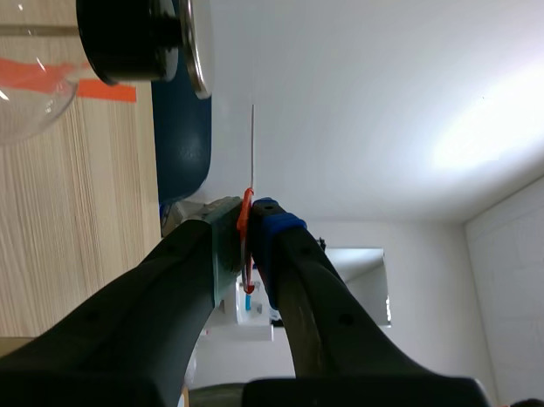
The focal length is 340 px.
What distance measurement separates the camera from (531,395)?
2.060 meters

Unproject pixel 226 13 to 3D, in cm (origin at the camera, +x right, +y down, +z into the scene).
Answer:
(-14.8, -62.0, 109.9)

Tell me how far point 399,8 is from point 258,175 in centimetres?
120.7

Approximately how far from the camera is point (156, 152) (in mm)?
549

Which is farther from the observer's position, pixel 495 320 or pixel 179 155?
pixel 495 320

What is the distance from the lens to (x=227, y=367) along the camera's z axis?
2.254 metres

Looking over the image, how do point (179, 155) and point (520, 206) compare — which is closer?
point (179, 155)

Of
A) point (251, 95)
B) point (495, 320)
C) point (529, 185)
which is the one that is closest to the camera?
point (251, 95)

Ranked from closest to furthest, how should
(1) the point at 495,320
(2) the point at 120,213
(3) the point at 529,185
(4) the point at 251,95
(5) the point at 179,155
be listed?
(2) the point at 120,213, (5) the point at 179,155, (4) the point at 251,95, (3) the point at 529,185, (1) the point at 495,320

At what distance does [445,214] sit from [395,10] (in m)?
1.938

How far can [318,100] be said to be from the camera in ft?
4.790

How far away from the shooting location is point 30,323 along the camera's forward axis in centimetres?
25.8

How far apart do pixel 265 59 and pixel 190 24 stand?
1.247 m

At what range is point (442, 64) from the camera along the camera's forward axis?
1.268 meters

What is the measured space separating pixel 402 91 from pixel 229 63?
2.342 ft

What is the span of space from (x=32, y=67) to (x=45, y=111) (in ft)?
0.067

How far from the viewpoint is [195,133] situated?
583 millimetres

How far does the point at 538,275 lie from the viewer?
6.592 feet

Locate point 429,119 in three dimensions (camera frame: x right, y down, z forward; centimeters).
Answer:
(73.1, -39.0, 155.7)

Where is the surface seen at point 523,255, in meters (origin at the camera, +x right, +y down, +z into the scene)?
(1.614, 0.337, 2.127)

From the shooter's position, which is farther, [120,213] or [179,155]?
[179,155]

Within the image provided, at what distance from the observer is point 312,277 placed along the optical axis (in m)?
0.080

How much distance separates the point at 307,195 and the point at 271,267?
7.303 feet
